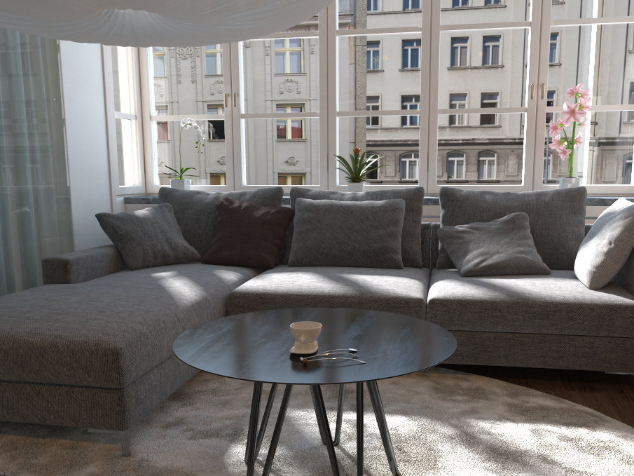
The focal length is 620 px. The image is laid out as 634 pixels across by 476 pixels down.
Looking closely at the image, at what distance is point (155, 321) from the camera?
2349mm

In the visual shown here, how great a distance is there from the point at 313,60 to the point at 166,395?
60.1 m

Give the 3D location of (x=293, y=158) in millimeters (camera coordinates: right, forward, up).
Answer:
(-2256, 61475, 7727)

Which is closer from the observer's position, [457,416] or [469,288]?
[457,416]

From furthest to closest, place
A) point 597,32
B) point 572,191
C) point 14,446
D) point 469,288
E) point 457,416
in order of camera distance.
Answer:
point 597,32, point 572,191, point 469,288, point 457,416, point 14,446

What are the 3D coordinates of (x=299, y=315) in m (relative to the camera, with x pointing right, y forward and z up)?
(-0.06, 2.16, -0.27)

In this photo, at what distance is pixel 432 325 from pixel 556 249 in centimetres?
170

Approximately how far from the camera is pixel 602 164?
162 feet

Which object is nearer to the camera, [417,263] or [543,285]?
[543,285]

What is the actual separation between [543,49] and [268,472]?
3350mm

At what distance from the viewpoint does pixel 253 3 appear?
6.27ft

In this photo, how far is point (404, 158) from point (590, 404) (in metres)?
57.4

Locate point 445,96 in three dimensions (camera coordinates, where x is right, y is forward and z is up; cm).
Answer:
(1165, 5699, 1280)

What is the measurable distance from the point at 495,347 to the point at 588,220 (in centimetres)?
145

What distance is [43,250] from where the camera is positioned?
3.49 m

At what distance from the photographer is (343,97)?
59429 mm

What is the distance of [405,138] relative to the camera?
193 ft

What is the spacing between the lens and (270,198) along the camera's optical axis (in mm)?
3847

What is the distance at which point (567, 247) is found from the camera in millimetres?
3398

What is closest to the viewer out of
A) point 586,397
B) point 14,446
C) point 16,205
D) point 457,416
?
point 14,446

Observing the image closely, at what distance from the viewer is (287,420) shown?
2.39m

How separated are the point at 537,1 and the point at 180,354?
134 inches
